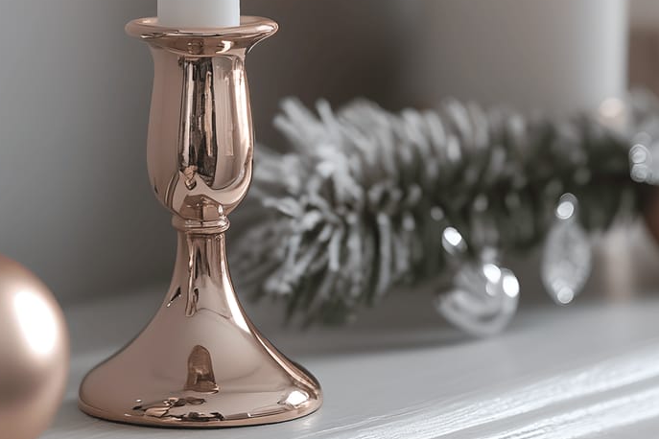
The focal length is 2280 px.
Operator: What's the camera depth reading for the spot at pixel (607, 102) in centimeters?
Robot: 85.9
Operator: What's the camera depth reading for the frosted pine branch @ (429, 186) in centimeters?
Robot: 76.6
Operator: What's the camera depth reading for the clear crystal ornament @ (565, 253) in centimeters?
Robot: 78.6
Operator: What's the camera depth reading for the rose gold candle holder @ (200, 292) in centimeters?
Robot: 67.0
Operator: What's the camera depth reading for the spot at pixel (16, 297) in centimeters?
Robot: 59.0
